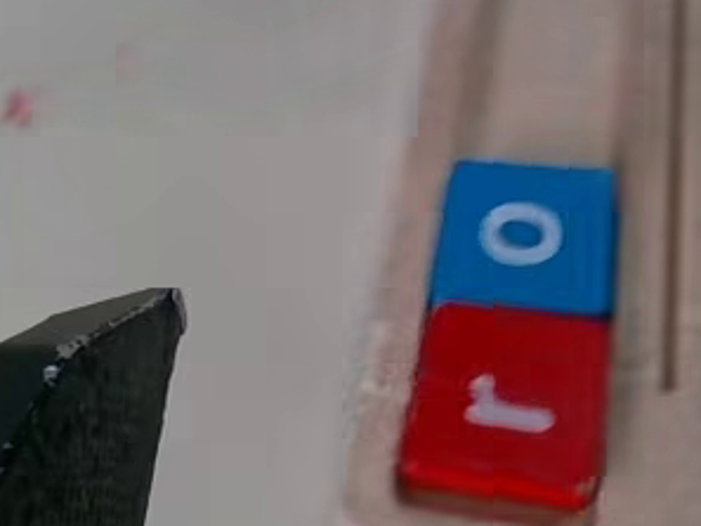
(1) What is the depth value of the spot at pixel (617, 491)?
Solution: 0.146 m.
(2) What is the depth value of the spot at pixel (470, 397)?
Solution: 0.152 m.
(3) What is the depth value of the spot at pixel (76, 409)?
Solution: 0.077 m.
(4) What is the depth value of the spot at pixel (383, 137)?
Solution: 0.193 m.
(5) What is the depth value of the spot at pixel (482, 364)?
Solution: 0.155 m.
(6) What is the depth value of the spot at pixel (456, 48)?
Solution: 0.198 m.
